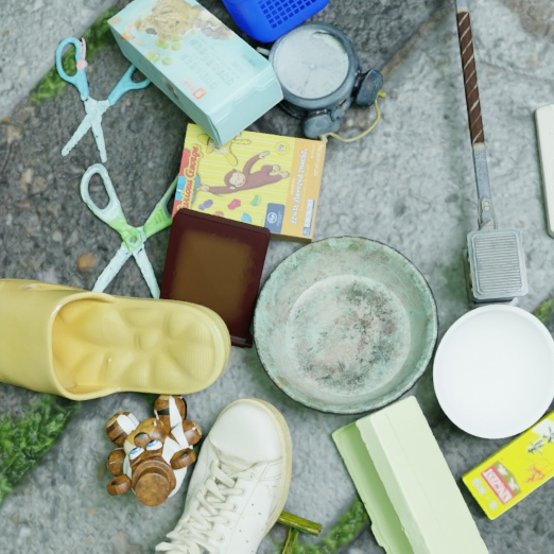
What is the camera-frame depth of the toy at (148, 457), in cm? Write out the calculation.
Edges: (158, 396), (158, 505)
Physical span across the view ≈ 9.3 cm
Span in pixels = 505 - 396 = 109 px
Focal length ≈ 970 px
Distance from the camera = focal length · physical span / span in pixels = 970 · 9.3 / 109 = 82.8 cm
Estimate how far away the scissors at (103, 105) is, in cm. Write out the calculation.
Edges: (67, 38), (67, 156)
Physical span across the view ≈ 11.6 cm
Span in pixels = 156 - 38 = 118 px
Distance from the camera = focal length · physical span / span in pixels = 970 · 11.6 / 118 = 95.4 cm
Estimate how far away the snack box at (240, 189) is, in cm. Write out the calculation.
Edges: (179, 169), (320, 192)
Physical span across the view ≈ 13.1 cm
Span in pixels = √((320 - 179)² + (192 - 169)²) = 143 px
Distance from the camera = focal length · physical span / span in pixels = 970 · 13.1 / 143 = 88.9 cm
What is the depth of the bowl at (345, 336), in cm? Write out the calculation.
Edges: (253, 324), (438, 324)
Physical span across the view ≈ 15.9 cm
Span in pixels = 438 - 253 = 185 px
Distance from the camera = focal length · physical span / span in pixels = 970 · 15.9 / 185 = 83.4 cm
